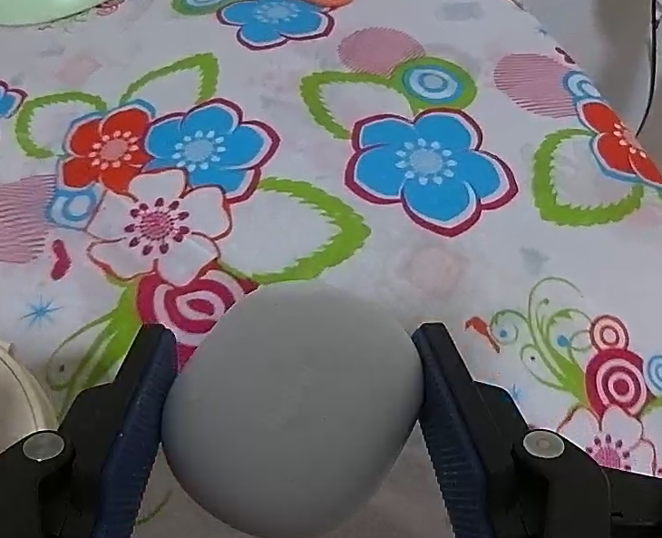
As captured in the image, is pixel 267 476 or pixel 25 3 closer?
pixel 267 476

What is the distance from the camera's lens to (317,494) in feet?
0.32

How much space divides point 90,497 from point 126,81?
0.30 meters

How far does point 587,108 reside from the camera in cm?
28.8

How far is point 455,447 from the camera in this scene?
0.09 meters

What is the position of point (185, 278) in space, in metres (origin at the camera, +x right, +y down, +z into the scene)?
(-0.060, 0.005, 0.228)

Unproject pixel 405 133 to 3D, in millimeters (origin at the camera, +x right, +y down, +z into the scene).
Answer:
(39, -68, 277)

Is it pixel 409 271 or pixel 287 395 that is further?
pixel 409 271

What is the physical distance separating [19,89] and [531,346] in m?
0.34

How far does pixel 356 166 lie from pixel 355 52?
102 mm

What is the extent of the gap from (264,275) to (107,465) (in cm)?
15.5

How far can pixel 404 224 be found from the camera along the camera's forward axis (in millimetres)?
242

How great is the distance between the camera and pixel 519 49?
32.4cm

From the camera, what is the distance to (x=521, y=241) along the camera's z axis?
234 millimetres

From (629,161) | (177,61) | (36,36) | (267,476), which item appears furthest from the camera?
(36,36)

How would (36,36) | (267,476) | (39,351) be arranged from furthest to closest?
(36,36) > (39,351) > (267,476)

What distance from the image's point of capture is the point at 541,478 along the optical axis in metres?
0.07

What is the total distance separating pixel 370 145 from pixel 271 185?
5.4 cm

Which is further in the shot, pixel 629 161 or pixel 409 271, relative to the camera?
pixel 629 161

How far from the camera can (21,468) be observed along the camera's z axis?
71 mm

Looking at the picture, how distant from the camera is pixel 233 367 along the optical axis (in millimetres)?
108

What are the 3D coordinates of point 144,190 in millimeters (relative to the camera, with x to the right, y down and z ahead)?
(-90, -37, 259)

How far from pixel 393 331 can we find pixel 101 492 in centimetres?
6.4
